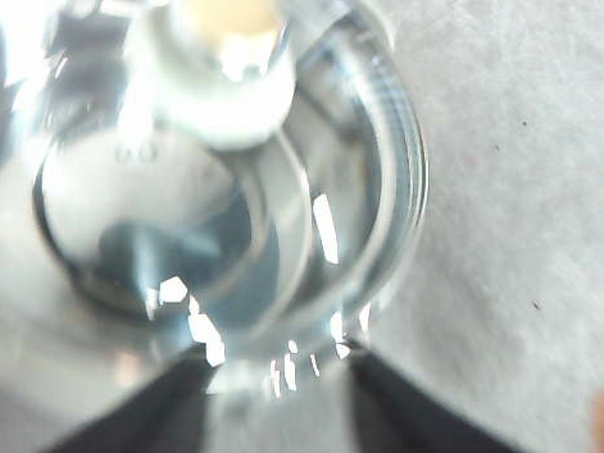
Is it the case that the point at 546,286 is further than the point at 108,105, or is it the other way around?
the point at 546,286

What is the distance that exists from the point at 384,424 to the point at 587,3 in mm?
750

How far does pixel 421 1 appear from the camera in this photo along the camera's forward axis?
589 mm

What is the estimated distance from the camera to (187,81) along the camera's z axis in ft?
0.714

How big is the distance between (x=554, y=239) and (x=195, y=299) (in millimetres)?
344

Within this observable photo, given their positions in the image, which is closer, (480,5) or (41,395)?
(41,395)

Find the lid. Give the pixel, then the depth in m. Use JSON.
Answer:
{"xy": [155, 161], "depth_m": 0.343}

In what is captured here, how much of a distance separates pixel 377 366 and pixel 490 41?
0.565 metres

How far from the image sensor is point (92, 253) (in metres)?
0.317

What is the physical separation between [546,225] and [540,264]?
43 mm

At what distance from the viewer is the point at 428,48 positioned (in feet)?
1.854

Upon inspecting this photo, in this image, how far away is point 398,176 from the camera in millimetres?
312

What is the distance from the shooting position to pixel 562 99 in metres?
0.611

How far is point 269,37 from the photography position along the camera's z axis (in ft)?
0.715

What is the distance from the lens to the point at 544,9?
0.667 m

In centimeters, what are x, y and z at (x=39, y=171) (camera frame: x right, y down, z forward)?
(-14.3, -3.0, 31.4)

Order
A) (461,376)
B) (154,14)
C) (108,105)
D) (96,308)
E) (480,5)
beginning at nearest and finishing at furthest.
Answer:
(154,14) < (96,308) < (108,105) < (461,376) < (480,5)

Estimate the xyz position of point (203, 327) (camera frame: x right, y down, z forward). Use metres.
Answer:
(-0.056, 0.057, 0.325)
